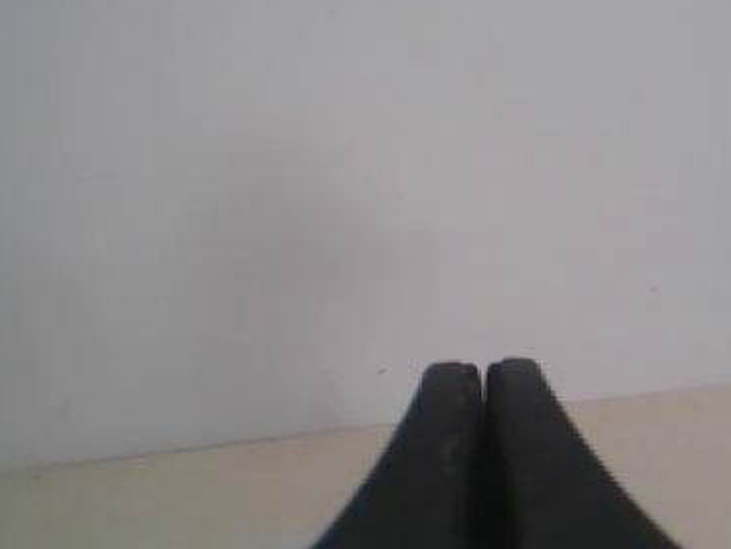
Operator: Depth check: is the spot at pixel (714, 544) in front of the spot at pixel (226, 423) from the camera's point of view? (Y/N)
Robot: Y.
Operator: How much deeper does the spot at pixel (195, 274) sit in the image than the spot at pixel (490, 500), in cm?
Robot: 60.7
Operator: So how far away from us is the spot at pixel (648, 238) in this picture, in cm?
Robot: 67.8
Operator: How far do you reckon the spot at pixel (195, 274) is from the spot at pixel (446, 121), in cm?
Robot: 20.9
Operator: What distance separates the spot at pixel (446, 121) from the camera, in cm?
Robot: 65.4
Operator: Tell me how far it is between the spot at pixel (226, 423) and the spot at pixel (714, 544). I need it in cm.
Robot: 36.5
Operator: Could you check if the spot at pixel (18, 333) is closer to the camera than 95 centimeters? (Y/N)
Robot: Y.
